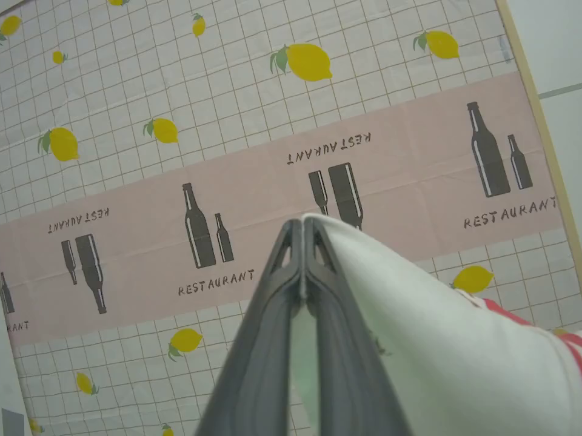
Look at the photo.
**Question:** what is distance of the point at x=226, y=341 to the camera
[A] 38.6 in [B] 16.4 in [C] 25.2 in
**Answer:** [C]

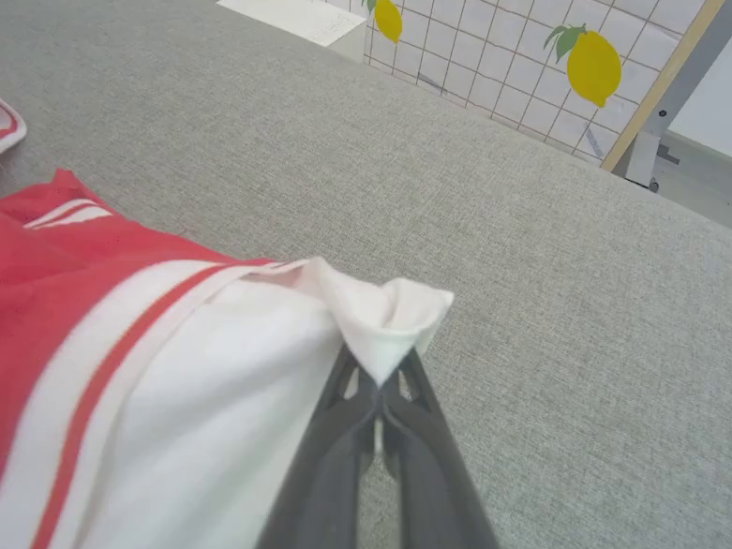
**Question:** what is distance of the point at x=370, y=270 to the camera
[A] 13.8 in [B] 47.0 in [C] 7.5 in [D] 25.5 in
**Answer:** [C]

